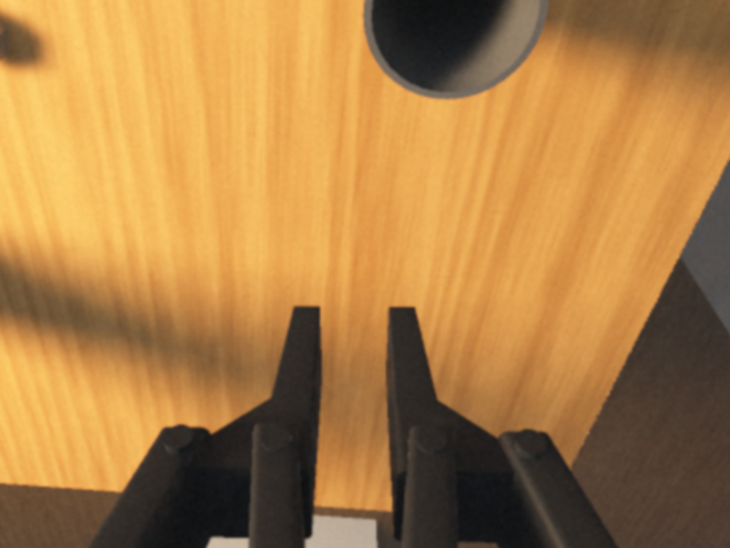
Let me check the distance from the cup at (453, 0) to the spot at pixel (124, 196). (Unit: centimetres)
Answer:
22.4
Measure the straight-line distance from the spot at pixel (392, 221) to the spot at pixel (8, 340). (Unit: centimetres)
Answer:
30.2
Estimate the camera's range to the cup at (453, 0). (Unit: centimetres)
Answer:
29.5
